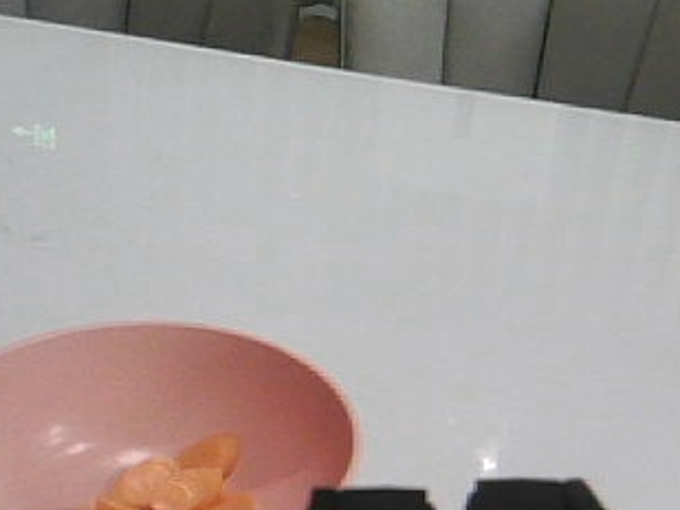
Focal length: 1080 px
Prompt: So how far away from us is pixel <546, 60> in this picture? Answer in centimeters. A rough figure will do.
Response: 132 centimeters

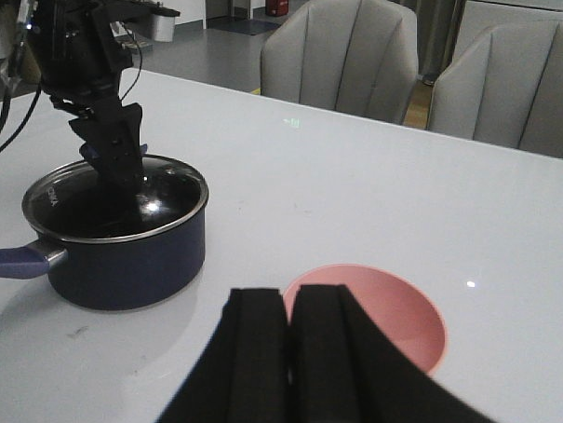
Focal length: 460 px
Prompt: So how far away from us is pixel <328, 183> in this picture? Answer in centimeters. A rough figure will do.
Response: 69 centimeters

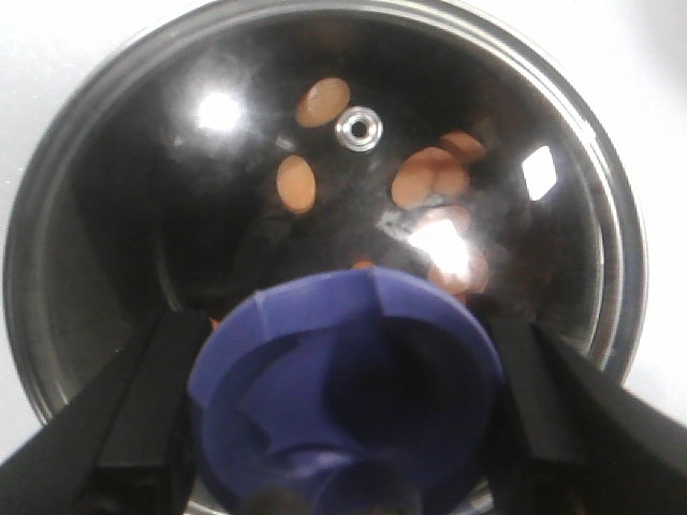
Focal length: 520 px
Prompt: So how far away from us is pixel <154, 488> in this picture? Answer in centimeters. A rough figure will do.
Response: 7 centimeters

